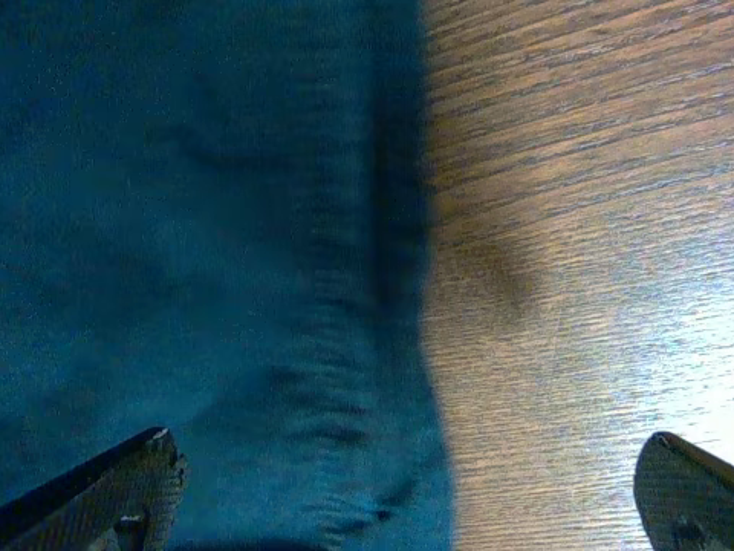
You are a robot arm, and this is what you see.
1. depth from camera for the navy garment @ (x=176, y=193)
I need it in metres.
0.137 m
2. Move the jaws to point at the navy garment: how far each way in metres?
Left 0.064 m / up 0.034 m
